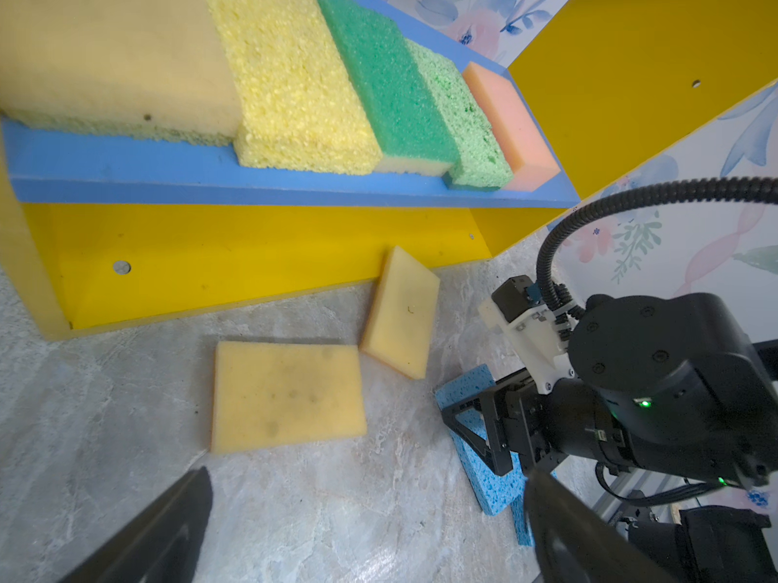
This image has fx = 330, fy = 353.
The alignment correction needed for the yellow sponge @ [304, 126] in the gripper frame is 3 cm to the left and 9 cm up.
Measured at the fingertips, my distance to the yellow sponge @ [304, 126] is 14 cm.
